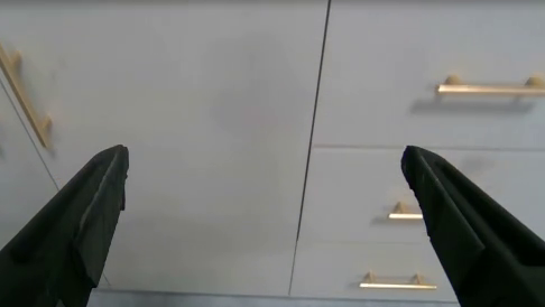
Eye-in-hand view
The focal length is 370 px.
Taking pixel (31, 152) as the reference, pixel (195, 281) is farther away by 25 centimetres.
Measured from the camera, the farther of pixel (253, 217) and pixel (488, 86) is pixel (253, 217).
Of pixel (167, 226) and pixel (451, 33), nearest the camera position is pixel (451, 33).
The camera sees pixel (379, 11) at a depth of 38 centimetres.
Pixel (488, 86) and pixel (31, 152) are 62 centimetres apart.
